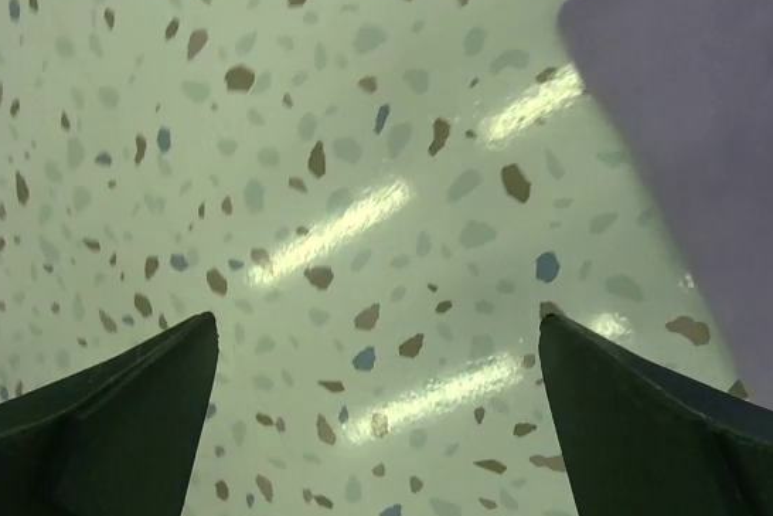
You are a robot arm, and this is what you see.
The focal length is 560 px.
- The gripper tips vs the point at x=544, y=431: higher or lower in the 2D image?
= Higher.
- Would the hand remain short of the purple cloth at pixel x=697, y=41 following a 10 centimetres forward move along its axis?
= Yes.
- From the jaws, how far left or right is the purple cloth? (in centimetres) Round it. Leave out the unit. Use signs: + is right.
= +14
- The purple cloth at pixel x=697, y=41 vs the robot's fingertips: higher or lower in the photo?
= Higher.
